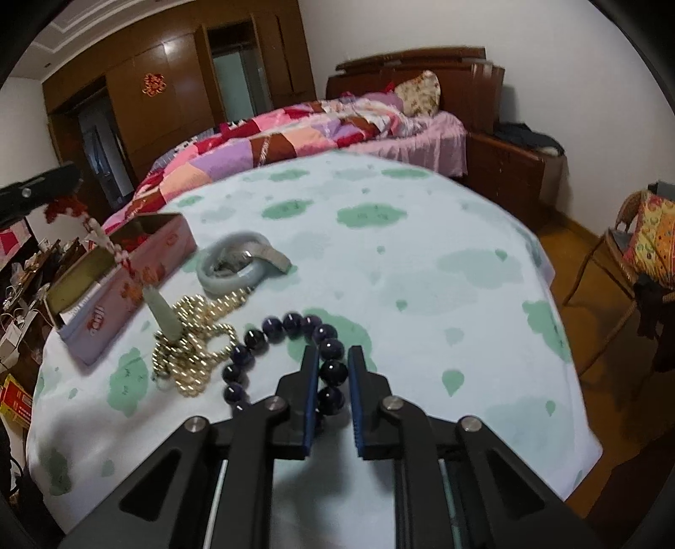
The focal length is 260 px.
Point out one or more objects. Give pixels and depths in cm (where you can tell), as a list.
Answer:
- pale cloth [422, 254]: 19.3 cm
- gold bead chain [194, 355]
- pale green pendant [163, 315]: 14.8 cm
- purple bead bracelet [291, 325]
- metal watch band [270, 254]

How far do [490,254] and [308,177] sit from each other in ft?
0.927

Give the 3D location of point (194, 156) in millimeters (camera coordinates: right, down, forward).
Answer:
(-634, -620, 977)

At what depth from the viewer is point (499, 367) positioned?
11.0 cm

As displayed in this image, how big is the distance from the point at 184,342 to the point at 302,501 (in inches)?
5.19

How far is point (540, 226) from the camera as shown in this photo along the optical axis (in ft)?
3.721

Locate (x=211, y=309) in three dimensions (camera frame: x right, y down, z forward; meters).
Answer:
(-0.094, 0.017, 0.191)

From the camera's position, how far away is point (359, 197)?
0.286 metres

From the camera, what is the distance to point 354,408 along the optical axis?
8.4cm

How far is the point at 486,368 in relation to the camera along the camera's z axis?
11.2cm

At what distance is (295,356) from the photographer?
0.149 meters

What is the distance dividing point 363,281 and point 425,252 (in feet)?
0.188

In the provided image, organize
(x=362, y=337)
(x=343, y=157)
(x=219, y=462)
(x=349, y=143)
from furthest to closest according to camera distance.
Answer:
(x=349, y=143) > (x=343, y=157) > (x=362, y=337) > (x=219, y=462)

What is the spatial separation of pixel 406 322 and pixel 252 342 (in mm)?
95

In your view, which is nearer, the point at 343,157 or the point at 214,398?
the point at 214,398

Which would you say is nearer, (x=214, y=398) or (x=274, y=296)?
(x=214, y=398)

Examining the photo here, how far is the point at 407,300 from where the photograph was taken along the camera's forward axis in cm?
16.4

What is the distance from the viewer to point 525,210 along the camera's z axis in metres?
1.061
